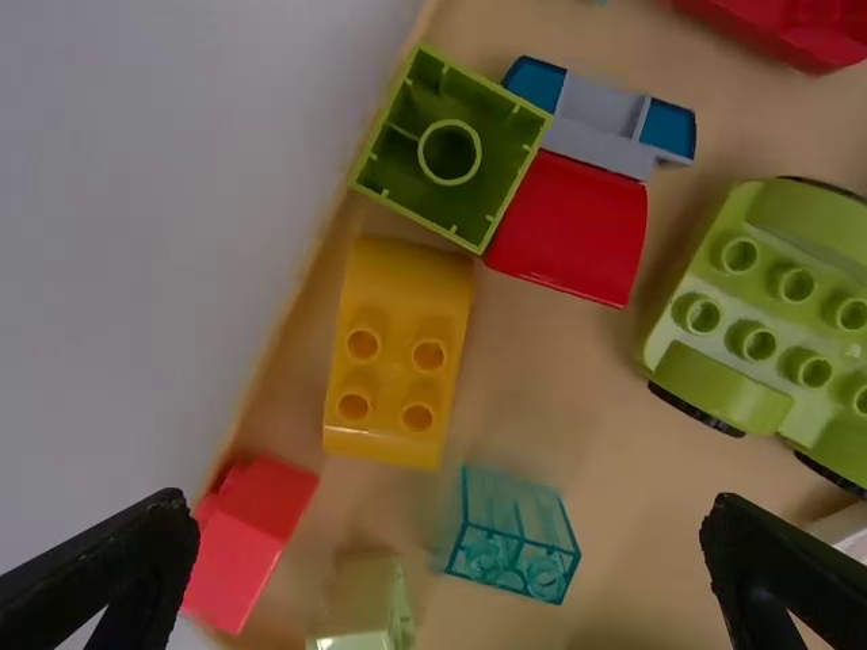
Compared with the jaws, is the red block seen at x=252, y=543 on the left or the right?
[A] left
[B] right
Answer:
[A] left
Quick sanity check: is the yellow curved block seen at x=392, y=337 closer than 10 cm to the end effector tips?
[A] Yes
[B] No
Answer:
[A] Yes
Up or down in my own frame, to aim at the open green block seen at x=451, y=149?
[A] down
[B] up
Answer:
[B] up
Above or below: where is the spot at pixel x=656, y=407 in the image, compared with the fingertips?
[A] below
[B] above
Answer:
[B] above
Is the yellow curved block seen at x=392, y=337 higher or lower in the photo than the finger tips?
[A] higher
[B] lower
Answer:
[A] higher
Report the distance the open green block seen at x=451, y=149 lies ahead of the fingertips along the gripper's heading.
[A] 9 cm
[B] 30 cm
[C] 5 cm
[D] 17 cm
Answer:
[C] 5 cm
